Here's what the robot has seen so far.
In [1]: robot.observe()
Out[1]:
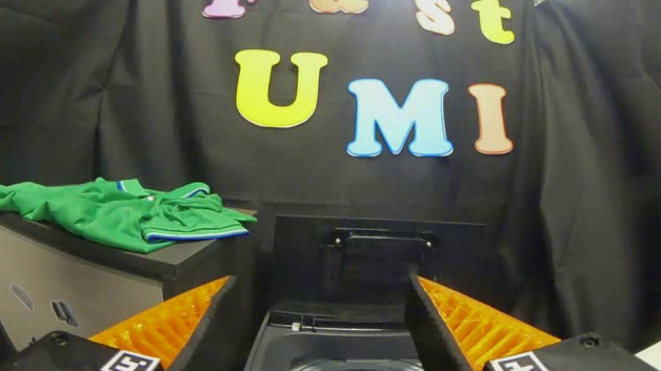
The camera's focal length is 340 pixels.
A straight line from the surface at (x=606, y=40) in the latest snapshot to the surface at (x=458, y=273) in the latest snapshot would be 106.6 centimeters long.
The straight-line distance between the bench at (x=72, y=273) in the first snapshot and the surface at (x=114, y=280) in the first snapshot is 6.3 centimeters.
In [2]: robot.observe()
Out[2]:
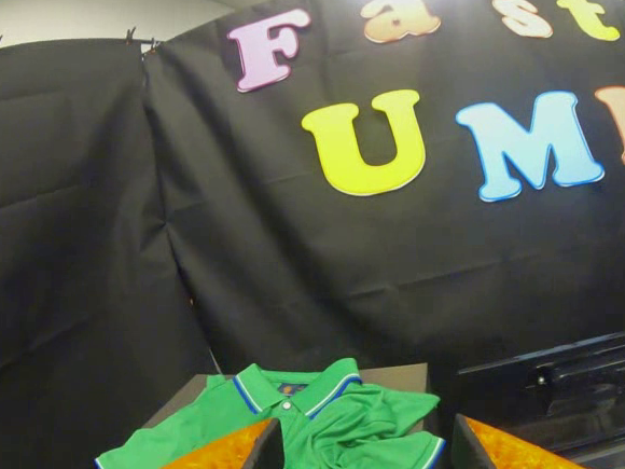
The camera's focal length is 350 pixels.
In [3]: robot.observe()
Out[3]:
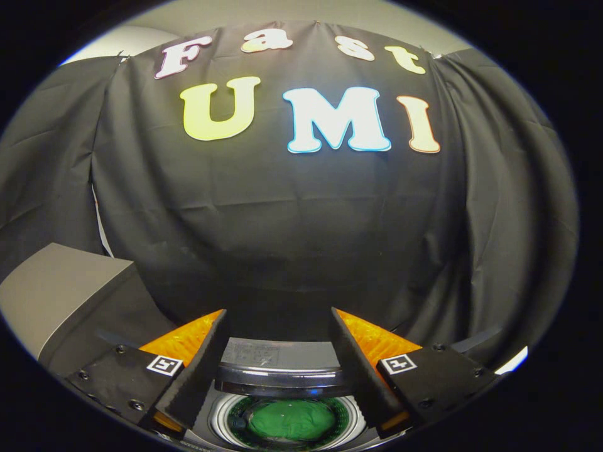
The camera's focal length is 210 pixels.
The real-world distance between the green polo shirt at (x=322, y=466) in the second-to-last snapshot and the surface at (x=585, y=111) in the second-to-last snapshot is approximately 106.5 centimeters.
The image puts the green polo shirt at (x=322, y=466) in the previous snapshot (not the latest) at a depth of 22.6 centimeters.
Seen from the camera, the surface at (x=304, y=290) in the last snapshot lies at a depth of 79.1 centimeters.
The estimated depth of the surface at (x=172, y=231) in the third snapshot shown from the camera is 71.2 centimeters.
